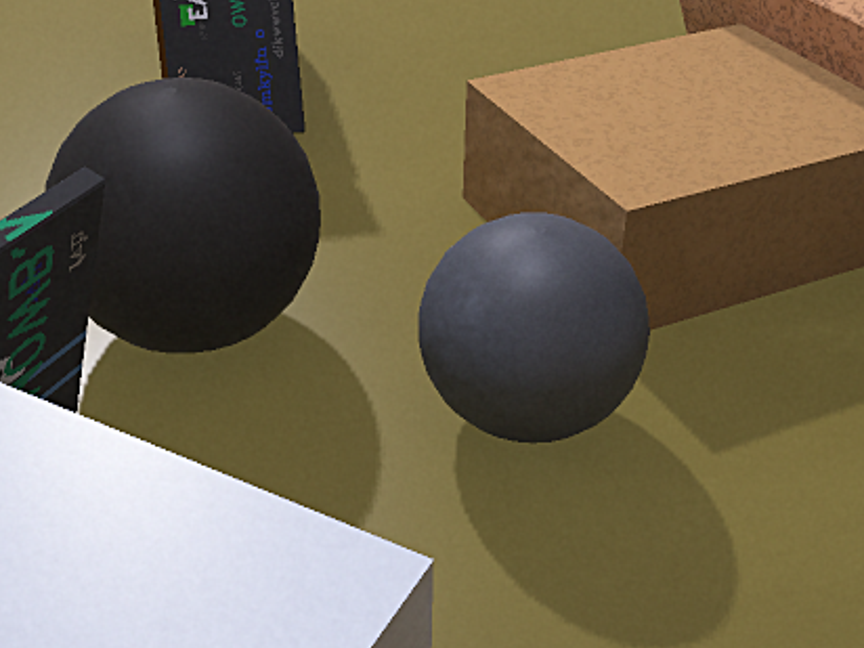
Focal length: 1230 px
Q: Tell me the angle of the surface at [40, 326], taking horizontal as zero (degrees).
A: 73°.
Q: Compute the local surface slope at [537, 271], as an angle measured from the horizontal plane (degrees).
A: 26°.
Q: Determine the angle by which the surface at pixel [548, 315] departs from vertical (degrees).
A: 40°.
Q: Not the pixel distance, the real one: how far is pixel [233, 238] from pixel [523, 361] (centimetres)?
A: 8 cm.
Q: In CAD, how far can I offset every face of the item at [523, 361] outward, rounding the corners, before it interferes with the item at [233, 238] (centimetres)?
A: 3 cm.
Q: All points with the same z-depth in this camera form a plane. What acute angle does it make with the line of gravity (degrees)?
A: 36°.
